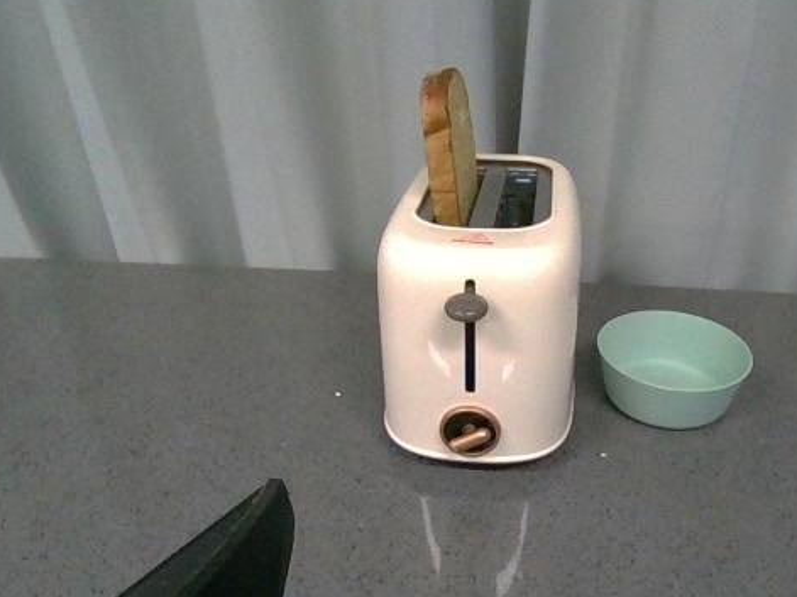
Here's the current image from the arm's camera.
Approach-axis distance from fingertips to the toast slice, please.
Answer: 0.374 meters in the pointing direction.
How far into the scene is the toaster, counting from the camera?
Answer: It's roughly 0.383 meters from the lens.
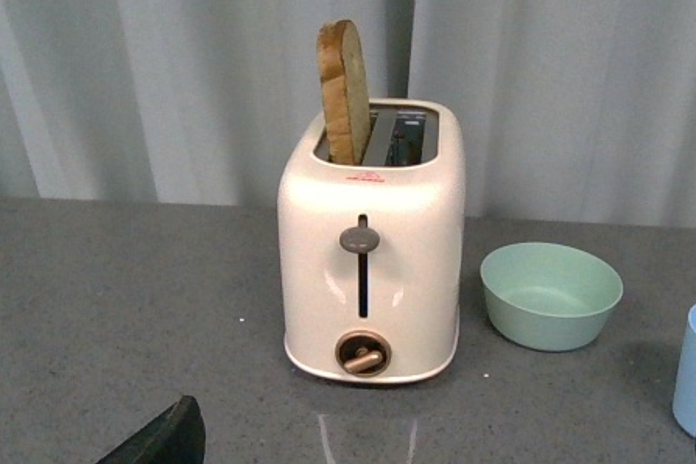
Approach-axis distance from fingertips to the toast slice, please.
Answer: 0.372 meters in the pointing direction.
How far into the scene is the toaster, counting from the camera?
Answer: It's roughly 0.383 meters from the lens.
